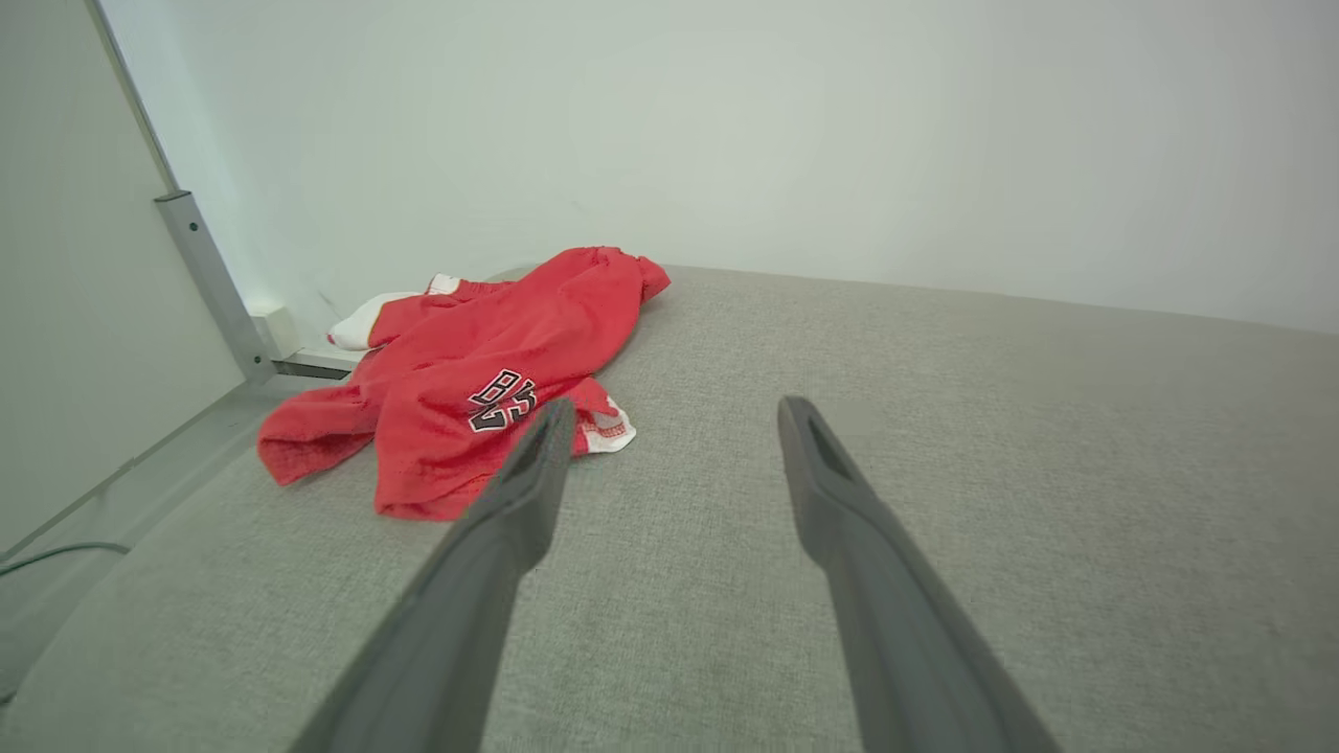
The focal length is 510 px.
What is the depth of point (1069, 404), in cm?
28.6
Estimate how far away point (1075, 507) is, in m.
0.23
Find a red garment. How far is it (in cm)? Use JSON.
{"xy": [467, 378], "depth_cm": 26.1}
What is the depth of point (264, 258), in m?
0.81
